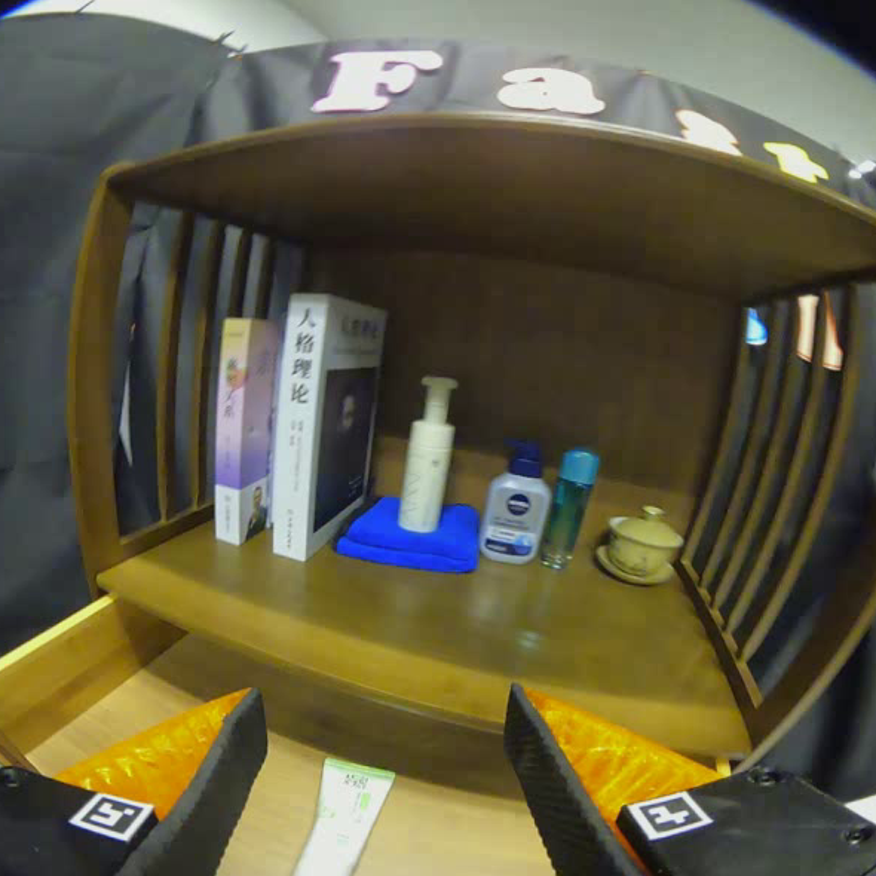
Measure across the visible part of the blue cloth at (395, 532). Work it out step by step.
True size ≈ 12.6 cm
Opposite edges: (348, 528), (475, 539)
Size in pixels = √((475 - 348)² + (539 - 528)²) = 127 px
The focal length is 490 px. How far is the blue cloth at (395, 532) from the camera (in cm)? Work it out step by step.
Depth = focal length · true size / size in pixels = 490 · 12.6 / 127 = 48.6 cm
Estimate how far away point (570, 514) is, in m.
0.477
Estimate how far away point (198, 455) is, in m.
0.469
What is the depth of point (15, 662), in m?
0.264
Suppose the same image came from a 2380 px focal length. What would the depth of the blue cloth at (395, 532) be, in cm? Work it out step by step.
Depth = focal length · true size / size in pixels = 2380 · 12.6 / 127 = 236.1 cm
